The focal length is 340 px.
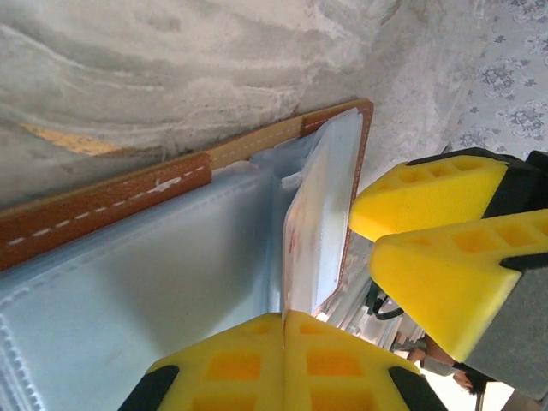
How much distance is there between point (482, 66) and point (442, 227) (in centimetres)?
56.9

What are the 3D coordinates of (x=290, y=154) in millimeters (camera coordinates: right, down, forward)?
(4, -15, 99)

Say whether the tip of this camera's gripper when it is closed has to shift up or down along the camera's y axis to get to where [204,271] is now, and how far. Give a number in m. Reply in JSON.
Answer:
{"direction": "up", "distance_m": 0.020}

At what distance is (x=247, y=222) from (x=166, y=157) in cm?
2.9

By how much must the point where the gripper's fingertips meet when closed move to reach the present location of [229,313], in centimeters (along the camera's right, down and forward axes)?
(-1.6, -0.4, 0.4)

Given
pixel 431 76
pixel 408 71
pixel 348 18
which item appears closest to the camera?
pixel 348 18

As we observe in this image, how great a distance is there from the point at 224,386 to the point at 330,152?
8.8 cm

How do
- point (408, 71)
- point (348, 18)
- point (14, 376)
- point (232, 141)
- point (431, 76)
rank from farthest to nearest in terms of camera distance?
point (431, 76)
point (408, 71)
point (348, 18)
point (232, 141)
point (14, 376)

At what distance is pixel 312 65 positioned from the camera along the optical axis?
0.101m

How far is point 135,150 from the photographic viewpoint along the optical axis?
0.197 feet

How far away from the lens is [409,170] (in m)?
0.146

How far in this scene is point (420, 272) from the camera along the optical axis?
0.331 ft

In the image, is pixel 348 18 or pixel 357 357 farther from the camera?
pixel 348 18

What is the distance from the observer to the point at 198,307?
0.273 ft

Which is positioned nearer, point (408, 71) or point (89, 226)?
point (89, 226)

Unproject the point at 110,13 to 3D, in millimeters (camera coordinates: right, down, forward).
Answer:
(-24, -28, 48)

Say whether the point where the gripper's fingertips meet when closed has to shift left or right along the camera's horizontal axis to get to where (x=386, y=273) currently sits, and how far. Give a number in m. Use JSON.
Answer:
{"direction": "right", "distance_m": 0.034}

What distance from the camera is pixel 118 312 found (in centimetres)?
6.2

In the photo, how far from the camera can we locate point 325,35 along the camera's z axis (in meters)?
0.102

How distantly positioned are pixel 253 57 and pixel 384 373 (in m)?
0.071

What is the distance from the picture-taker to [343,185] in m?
0.148

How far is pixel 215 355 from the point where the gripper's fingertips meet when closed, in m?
0.029

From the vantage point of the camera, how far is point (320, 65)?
0.105 m

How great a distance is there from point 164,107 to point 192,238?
0.090 ft

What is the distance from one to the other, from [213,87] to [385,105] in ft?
0.436

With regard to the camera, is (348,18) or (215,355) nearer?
(215,355)

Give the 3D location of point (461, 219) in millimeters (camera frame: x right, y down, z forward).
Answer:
(78, 6, 142)
